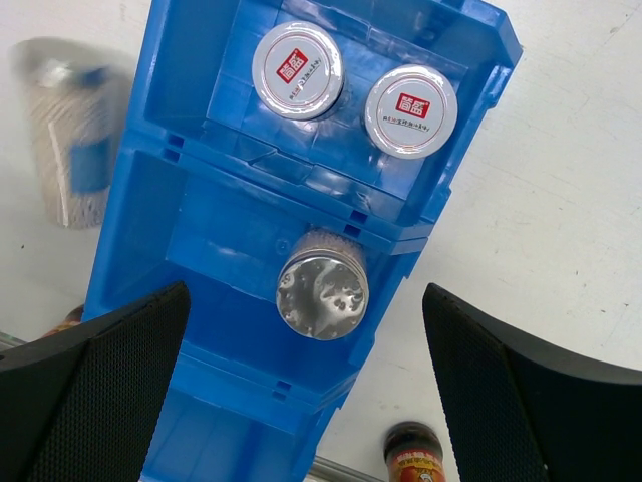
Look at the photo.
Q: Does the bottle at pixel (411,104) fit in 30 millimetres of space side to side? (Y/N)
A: N
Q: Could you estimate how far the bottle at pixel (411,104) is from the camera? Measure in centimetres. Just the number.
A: 26
